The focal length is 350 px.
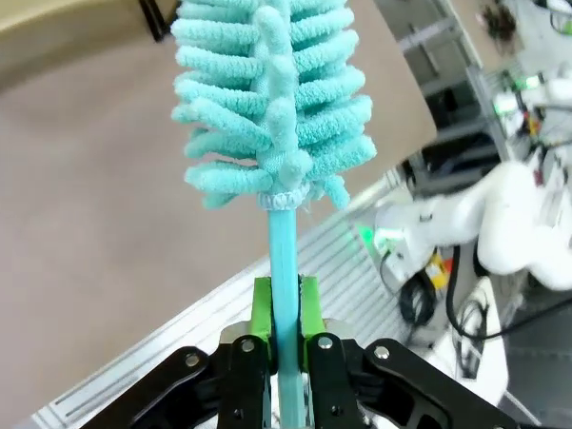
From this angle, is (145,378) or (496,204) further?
(496,204)

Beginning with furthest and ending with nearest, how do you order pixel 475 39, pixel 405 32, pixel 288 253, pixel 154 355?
pixel 405 32
pixel 475 39
pixel 154 355
pixel 288 253

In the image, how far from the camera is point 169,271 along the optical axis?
1.519 ft

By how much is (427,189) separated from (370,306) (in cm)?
142.4

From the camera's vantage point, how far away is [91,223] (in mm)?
411

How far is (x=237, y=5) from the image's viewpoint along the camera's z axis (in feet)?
0.308

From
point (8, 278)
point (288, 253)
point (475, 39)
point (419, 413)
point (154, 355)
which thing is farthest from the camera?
point (475, 39)

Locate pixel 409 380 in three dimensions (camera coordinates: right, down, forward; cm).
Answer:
(3.6, 4.8, 8.7)

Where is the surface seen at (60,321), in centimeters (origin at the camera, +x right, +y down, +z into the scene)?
(-29.7, 14.1, 37.3)

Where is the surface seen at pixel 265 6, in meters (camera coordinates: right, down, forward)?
(-0.006, -0.064, 0.093)

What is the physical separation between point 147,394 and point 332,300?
0.728 m

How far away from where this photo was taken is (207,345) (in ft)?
2.030

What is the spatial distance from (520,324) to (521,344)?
2.541 meters

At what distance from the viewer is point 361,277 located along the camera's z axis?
835 mm

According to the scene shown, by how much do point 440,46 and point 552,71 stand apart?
1.068 metres

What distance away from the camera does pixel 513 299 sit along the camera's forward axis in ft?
9.834

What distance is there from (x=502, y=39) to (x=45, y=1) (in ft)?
7.244

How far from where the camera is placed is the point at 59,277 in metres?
0.380

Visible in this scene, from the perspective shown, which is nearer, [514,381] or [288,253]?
[288,253]

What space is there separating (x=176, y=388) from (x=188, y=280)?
40.4 cm

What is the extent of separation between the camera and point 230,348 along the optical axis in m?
0.107

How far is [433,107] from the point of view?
2.016m

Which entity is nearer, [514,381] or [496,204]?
[496,204]
